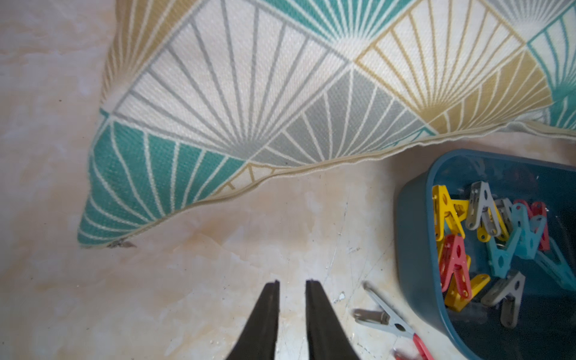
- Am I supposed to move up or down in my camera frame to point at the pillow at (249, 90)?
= up
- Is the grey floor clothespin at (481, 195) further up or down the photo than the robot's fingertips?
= up
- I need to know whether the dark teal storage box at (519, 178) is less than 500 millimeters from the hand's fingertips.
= yep
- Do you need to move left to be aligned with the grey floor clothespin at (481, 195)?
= nope
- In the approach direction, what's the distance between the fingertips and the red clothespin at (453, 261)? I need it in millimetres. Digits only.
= 82
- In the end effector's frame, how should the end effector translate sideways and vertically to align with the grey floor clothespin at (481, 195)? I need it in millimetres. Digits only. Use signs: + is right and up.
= [213, -30]
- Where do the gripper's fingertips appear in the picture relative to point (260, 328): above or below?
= above
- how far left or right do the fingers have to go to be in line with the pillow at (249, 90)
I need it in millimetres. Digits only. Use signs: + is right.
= -21
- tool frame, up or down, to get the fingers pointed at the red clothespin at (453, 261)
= down
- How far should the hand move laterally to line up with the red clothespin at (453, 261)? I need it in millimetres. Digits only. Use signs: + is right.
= 163
